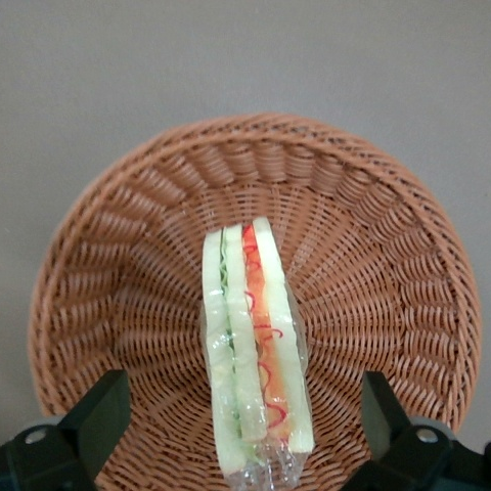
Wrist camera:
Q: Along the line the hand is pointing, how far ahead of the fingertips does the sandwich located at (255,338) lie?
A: ~5 cm.
